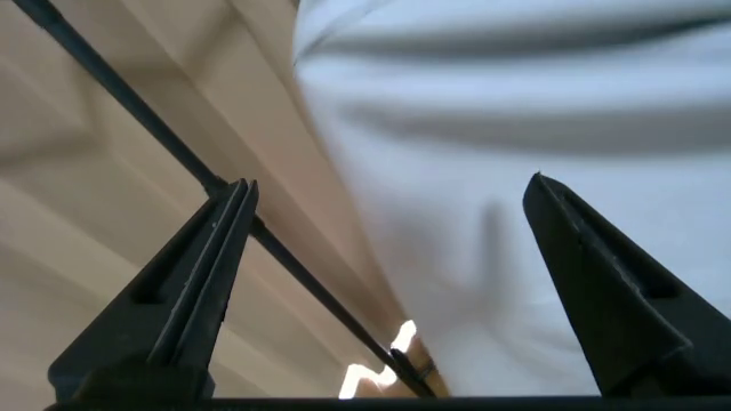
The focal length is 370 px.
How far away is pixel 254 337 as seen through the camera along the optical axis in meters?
0.894

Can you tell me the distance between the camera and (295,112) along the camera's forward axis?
27.14 inches

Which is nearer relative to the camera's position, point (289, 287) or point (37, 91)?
point (37, 91)

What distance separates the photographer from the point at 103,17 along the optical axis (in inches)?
19.53

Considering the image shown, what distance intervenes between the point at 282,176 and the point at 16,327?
1.650 feet

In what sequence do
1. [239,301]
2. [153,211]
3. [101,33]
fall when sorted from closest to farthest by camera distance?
[101,33] < [153,211] < [239,301]

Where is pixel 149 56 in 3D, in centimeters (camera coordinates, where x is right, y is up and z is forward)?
(-32.0, 22.2, 54.8)

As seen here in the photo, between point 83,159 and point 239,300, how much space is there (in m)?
0.418

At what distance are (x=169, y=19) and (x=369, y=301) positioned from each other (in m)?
0.838

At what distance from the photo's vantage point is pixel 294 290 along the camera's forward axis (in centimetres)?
89.2

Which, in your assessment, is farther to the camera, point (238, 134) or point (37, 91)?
point (238, 134)

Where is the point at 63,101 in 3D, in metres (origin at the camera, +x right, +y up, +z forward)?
(-0.425, 0.149, 0.520)

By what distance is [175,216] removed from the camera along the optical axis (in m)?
0.671

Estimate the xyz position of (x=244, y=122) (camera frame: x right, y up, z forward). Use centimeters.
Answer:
(-21.7, 15.2, 67.6)

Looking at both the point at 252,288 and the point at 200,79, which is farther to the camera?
the point at 252,288

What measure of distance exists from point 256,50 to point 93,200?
34.4 cm

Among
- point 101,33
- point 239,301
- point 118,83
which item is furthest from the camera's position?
point 239,301

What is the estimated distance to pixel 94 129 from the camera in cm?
55.2

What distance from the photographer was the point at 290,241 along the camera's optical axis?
0.826m

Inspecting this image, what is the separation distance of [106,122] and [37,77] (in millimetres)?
93

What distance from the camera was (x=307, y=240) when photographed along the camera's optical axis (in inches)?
34.26

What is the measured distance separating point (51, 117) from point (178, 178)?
18.9 cm

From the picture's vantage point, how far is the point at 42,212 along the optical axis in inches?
20.84
